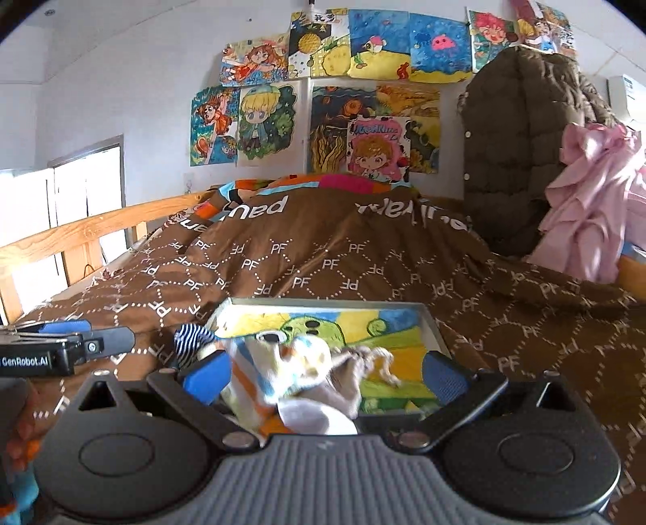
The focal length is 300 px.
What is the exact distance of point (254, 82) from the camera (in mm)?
1057

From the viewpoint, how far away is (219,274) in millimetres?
624

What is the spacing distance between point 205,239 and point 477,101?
0.896 meters

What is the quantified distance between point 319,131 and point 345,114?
4.93 inches

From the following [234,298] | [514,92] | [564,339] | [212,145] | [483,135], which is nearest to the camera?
[564,339]

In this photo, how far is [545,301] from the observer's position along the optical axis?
1.301 ft

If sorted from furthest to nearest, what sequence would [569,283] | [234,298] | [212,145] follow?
[212,145] > [234,298] > [569,283]

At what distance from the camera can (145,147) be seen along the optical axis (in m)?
1.224

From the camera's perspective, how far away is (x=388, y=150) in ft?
3.587

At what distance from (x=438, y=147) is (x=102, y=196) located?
1878 millimetres

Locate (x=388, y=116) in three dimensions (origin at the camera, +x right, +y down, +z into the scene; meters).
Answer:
(0.238, -0.656, 1.049)

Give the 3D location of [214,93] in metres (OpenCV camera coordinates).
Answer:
(-0.524, -0.856, 1.097)

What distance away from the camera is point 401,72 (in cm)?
96.8

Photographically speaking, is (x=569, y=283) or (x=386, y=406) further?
(x=569, y=283)

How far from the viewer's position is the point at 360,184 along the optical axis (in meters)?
0.820

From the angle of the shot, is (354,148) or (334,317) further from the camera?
(354,148)

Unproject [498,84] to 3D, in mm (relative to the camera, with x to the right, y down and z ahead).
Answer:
(500, -575, 629)

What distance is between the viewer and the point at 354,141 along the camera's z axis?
109.9cm

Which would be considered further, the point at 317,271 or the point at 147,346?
the point at 317,271

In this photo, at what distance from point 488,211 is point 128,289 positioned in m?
0.894

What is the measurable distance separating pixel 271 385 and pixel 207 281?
0.377 metres

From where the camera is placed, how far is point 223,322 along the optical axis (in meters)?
0.483

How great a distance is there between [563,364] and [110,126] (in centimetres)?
206.9
